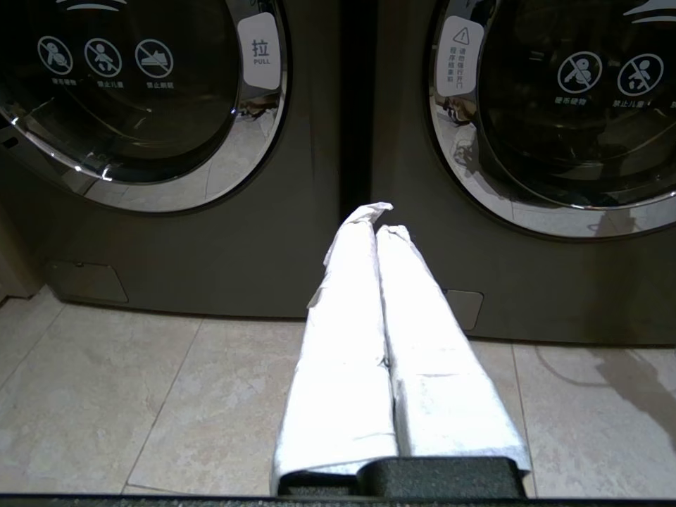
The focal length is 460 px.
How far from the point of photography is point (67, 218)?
2.826 feet

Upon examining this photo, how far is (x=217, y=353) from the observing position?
0.954m

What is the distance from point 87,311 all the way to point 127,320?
102mm

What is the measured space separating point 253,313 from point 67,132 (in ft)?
1.593

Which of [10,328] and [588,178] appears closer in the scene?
[588,178]

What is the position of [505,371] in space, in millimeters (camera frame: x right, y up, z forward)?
(331, -235, 914)

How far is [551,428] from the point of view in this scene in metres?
0.824

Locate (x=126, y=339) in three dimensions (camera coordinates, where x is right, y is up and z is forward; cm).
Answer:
(-45.9, -18.6, 98.0)

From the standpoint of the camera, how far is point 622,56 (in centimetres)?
59.3

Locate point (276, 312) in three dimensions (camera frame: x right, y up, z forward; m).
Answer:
(-0.135, -0.126, 0.986)

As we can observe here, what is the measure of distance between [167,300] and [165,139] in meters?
0.385

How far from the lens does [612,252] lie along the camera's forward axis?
0.788 meters

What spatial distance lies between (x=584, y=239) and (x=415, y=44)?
42.3cm

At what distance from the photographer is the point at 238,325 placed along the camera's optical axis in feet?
3.307

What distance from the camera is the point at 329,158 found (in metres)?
0.751

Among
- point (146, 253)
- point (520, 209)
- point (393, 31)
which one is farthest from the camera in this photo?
point (146, 253)

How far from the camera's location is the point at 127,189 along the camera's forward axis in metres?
0.789

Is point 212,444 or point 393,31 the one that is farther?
point 212,444

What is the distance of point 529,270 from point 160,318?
2.545ft

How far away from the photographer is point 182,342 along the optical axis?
3.193 ft

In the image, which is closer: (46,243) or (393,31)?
(393,31)

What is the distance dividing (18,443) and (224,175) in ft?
2.004

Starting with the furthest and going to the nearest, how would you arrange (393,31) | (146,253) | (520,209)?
(146,253)
(520,209)
(393,31)
